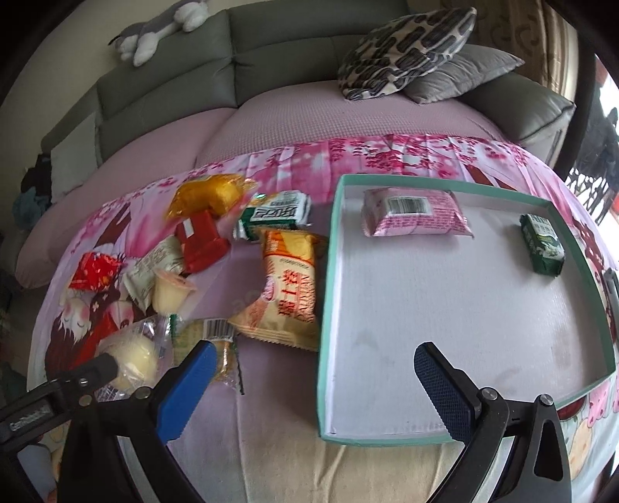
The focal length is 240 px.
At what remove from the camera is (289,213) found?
8.23 inches

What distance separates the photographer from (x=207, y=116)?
653 millimetres

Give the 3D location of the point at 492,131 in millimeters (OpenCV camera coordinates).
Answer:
(419, -333, 364)

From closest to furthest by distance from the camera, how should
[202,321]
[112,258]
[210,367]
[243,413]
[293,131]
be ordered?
1. [210,367]
2. [243,413]
3. [202,321]
4. [112,258]
5. [293,131]

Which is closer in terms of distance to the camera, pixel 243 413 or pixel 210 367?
pixel 210 367

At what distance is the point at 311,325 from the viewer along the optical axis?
0.500 ft

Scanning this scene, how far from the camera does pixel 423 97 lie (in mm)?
391

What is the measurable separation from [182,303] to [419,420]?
221 mm

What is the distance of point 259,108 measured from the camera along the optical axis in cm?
50.8

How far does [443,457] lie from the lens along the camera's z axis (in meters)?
0.105

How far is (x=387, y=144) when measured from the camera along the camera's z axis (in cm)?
32.5

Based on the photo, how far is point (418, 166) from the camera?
27.5 cm

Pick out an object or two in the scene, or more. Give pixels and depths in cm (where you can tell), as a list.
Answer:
- orange biscuit bag (290, 286): 15.4 cm
- plush toy (162, 30)
- black-and-white patterned cushion (406, 50)
- dark green packet (542, 247)
- teal-rimmed tray (329, 309): 15.3 cm
- pink packet (414, 213): 18.1 cm

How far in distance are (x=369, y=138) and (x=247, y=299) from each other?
12.83 inches

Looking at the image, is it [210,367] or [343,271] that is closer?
[210,367]

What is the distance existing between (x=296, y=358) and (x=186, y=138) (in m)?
0.679

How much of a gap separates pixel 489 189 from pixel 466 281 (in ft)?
0.415

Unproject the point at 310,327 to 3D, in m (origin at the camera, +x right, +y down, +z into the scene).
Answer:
(-0.002, 0.035, 0.153)
